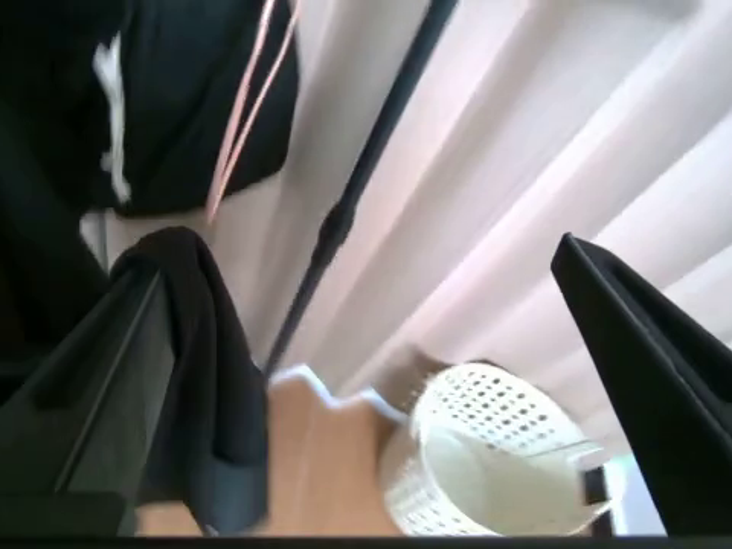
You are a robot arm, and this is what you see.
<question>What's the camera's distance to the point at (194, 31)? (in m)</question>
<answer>Looks like 0.484 m.</answer>
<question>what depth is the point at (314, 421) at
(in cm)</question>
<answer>131.1 cm or so.</answer>
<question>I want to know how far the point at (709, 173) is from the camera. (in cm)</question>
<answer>Looks like 69.7 cm.</answer>
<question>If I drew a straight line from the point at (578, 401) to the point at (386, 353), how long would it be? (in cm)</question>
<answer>About 47.8 cm apart.</answer>
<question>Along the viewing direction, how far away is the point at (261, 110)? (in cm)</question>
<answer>Depth: 62.6 cm.</answer>
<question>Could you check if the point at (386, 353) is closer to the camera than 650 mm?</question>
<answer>No</answer>
